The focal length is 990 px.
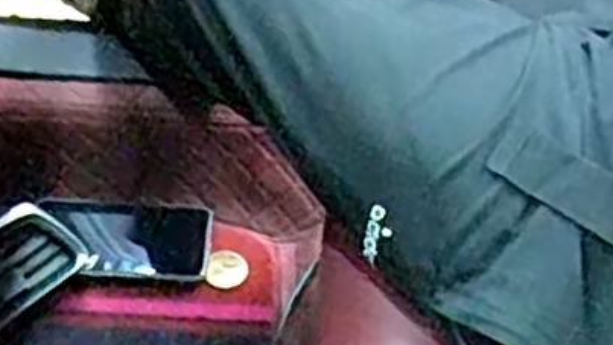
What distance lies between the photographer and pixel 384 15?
1.912 ft

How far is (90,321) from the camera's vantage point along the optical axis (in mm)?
850

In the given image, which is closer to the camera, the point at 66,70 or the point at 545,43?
the point at 545,43

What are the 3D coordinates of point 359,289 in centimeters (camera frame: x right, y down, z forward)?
(3.3, 7.4, 62.0)

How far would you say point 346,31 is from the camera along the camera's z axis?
584 mm

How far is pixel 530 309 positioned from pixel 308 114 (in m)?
0.169

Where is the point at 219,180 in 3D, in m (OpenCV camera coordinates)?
(-0.081, 0.007, 0.918)

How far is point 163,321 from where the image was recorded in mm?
855

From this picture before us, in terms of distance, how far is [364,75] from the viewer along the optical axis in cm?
57.5

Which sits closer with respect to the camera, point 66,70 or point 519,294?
point 519,294

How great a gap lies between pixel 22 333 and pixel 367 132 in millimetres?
409

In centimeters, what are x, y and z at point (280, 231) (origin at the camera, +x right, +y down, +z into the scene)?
(-2.4, 5.6, 93.1)

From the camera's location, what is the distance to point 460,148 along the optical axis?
545mm

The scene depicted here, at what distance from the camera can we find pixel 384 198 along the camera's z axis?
56.0 centimetres

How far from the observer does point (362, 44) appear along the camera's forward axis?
0.580 metres

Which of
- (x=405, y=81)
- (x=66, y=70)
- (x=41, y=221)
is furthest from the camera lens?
(x=66, y=70)

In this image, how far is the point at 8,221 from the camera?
80.6cm

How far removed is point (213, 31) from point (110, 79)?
11.96 inches

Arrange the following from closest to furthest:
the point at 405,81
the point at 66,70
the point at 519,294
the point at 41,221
the point at 519,294, the point at 405,81, the point at 41,221, the point at 66,70

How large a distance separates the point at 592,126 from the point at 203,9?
240 millimetres

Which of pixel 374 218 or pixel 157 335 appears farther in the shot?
pixel 157 335

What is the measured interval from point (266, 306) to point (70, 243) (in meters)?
0.179

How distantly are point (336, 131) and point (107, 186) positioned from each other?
411 mm
